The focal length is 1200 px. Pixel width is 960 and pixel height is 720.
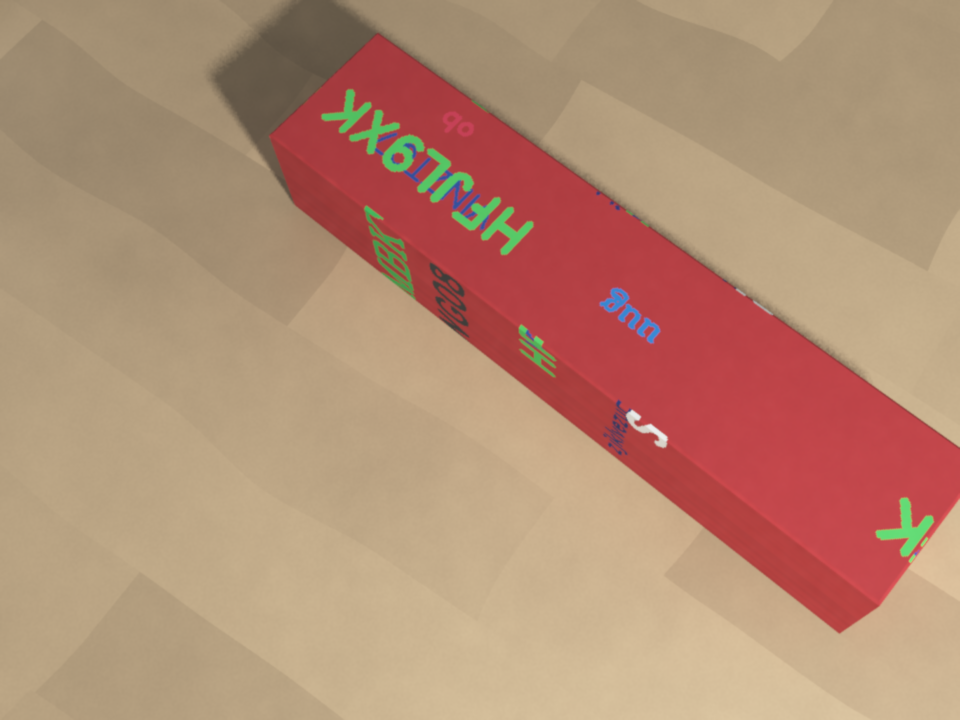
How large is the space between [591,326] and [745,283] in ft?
0.214

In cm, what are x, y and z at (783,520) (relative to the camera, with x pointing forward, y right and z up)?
(26.5, 6.7, -3.5)

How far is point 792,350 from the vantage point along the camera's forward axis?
28.0 centimetres

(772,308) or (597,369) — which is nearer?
(597,369)

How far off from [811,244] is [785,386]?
0.071m

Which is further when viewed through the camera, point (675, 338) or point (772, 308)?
point (772, 308)

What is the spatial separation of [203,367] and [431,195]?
0.265 ft

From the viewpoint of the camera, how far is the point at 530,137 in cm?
34.9

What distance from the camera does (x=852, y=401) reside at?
0.275 meters

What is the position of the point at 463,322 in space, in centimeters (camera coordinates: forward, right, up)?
(31.4, -0.4, 1.0)

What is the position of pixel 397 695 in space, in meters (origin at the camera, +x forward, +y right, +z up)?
(0.291, -0.020, -0.081)

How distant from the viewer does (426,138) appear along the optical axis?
30.5 cm

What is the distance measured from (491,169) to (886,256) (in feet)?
0.374

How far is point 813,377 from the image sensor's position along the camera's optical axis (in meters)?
0.277

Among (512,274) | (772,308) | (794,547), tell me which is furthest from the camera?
(772,308)

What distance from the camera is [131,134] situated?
1.163 ft

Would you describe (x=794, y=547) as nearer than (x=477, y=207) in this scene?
Yes

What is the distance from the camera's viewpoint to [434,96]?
310 mm

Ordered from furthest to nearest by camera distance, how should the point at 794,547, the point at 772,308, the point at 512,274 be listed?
the point at 772,308 → the point at 512,274 → the point at 794,547

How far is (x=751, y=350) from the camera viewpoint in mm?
280

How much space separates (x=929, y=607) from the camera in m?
0.294

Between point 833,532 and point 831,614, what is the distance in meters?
0.031

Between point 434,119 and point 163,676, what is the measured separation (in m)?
0.155
